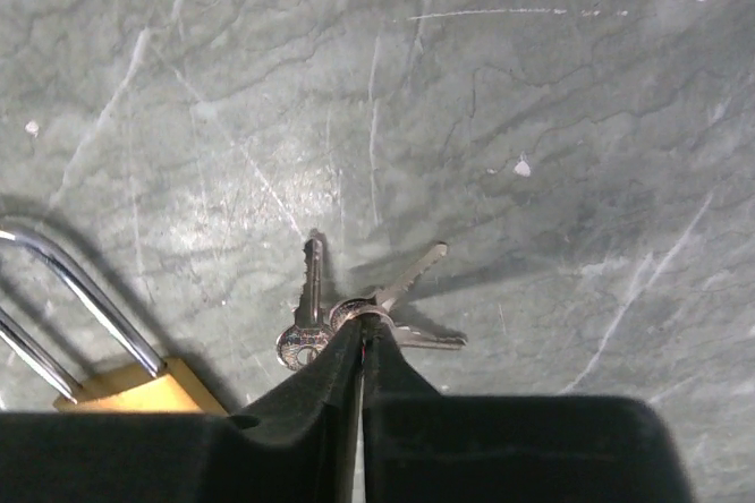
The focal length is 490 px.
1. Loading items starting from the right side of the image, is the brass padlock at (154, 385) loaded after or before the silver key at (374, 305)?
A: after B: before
A
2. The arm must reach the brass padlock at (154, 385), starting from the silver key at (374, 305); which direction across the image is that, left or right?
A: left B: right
A
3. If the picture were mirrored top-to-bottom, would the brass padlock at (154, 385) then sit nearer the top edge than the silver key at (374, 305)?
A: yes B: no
A
